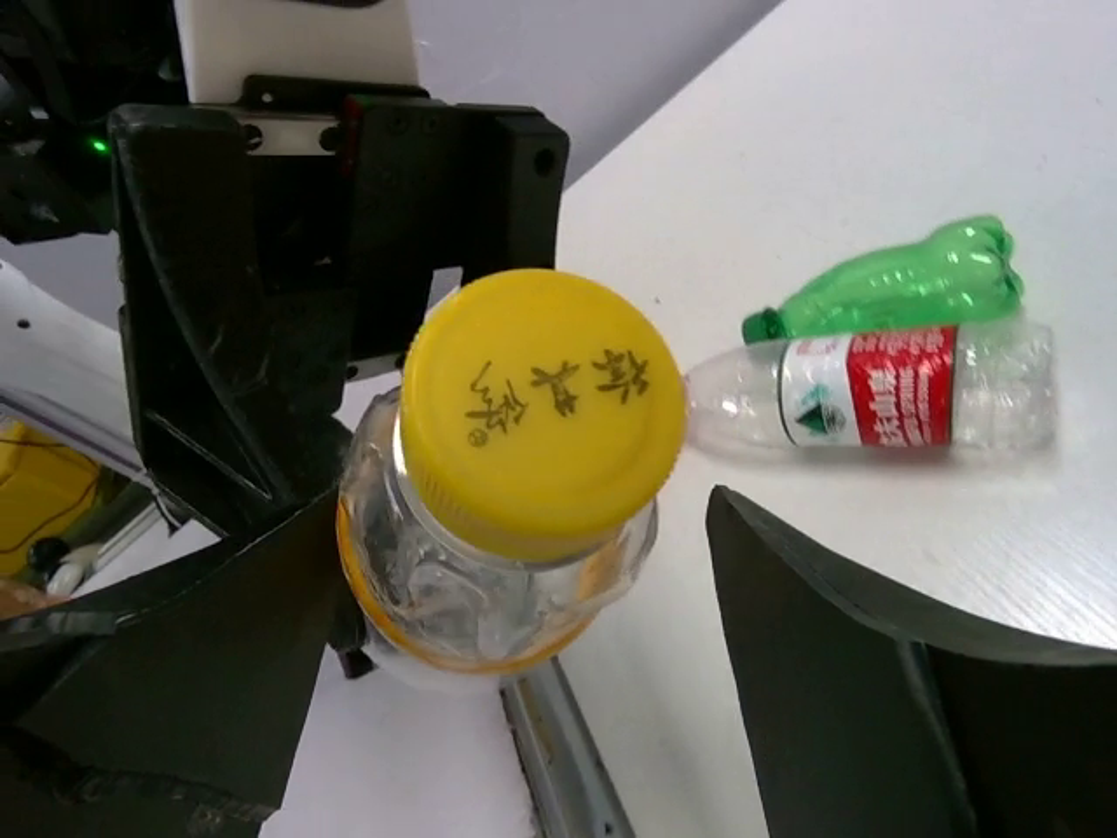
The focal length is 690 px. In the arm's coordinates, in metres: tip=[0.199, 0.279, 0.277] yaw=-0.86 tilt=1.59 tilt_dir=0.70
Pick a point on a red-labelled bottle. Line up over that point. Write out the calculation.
Red-labelled bottle: at (873, 393)
Going straight down, the gripper lands at: (838, 776)
Gap right in the picture ~ 0.074 m
Gap up in the picture ~ 0.161 m
Picture right, in the arm's axes = (cos(yaw), sin(yaw)) = (cos(-0.86), sin(-0.86)) = (0.652, -0.758)
Picture up, in the arm's axes = (-sin(yaw), cos(yaw)) = (0.758, 0.652)
Move = gap right * picture right + gap up * picture up = 0.074 * (0.652, -0.758) + 0.161 * (0.758, 0.652) = (0.170, 0.049) m
Target = tip + move = (0.199, 0.279) + (0.170, 0.049) = (0.369, 0.328) m
Distance to move = sqrt(0.170**2 + 0.049**2) = 0.177 m
Lined up already (within 0.02 m)? 0.177 >= 0.02, so no
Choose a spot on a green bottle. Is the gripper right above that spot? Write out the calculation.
Green bottle: at (890, 276)
Going straight down, the gripper lands at: (838, 776)
Gap right in the picture ~ 0.106 m
Gap up in the picture ~ 0.239 m
Picture right, in the arm's axes = (cos(yaw), sin(yaw)) = (cos(-0.86), sin(-0.86)) = (0.652, -0.758)
Picture up, in the arm's axes = (-sin(yaw), cos(yaw)) = (0.758, 0.652)
Move = gap right * picture right + gap up * picture up = 0.106 * (0.652, -0.758) + 0.239 * (0.758, 0.652) = (0.250, 0.075) m
Target = tip + move = (0.199, 0.279) + (0.250, 0.075) = (0.449, 0.354) m
Distance to move = sqrt(0.250**2 + 0.075**2) = 0.261 m
Lined up (within 0.02 m)? 0.261 >= 0.02, so no
